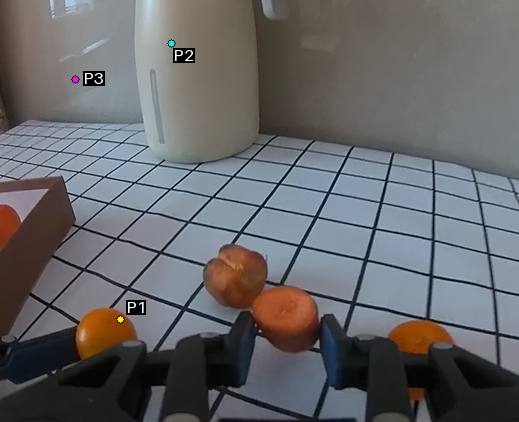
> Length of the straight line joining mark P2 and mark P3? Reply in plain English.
Best guess: 13.6 inches.
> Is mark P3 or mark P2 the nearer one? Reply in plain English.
The closer one is mark P2.
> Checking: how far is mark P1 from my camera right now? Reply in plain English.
The depth is 6.3 inches.
